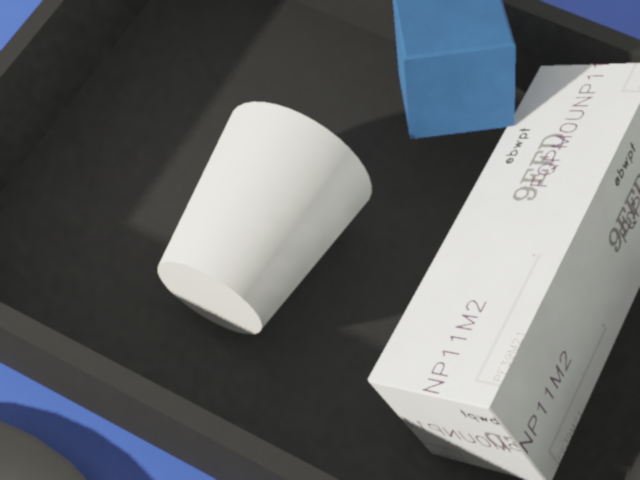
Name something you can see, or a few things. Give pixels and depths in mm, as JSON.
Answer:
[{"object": "block", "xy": [455, 65], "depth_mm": 562}]

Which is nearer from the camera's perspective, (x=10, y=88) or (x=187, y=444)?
(x=187, y=444)

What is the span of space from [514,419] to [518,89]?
247 mm

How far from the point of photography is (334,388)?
590 millimetres

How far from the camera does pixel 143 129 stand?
0.67m

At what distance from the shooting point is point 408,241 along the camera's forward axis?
630 millimetres

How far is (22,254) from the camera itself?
63.1cm

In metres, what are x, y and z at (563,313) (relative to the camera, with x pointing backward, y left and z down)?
(-0.521, -0.113, 0.034)

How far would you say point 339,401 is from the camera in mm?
586

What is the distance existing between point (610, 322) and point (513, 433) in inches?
3.59

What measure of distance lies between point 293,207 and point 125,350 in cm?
12.7

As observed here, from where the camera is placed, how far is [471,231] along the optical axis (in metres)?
0.56

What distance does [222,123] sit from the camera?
0.67m

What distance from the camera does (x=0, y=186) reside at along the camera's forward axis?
0.65 meters

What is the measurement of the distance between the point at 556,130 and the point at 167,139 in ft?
0.76

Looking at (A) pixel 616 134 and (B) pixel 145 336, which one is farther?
(B) pixel 145 336

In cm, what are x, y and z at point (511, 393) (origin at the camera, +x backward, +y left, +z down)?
(-49.5, -8.4, 6.8)
